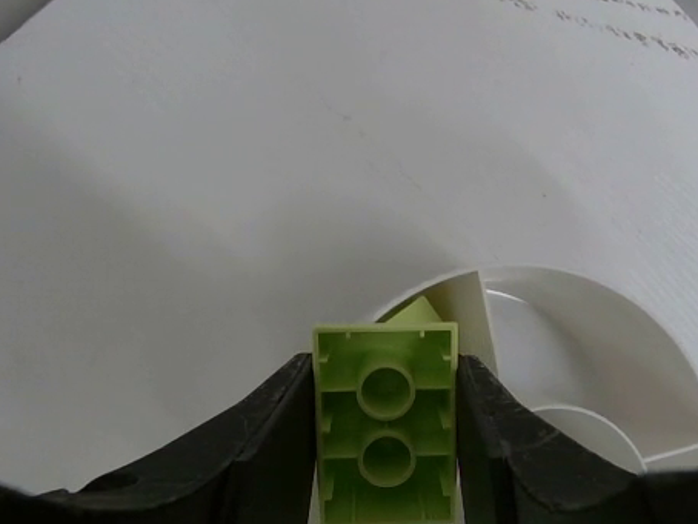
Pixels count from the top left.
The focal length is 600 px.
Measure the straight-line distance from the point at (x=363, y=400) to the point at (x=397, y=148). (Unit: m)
0.182 m
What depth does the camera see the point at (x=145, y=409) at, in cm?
26.6 cm
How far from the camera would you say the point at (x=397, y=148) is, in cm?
29.0 cm
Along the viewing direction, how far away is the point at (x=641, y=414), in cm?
21.3 cm
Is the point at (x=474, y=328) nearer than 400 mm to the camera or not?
yes
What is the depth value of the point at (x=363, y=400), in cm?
13.1 cm
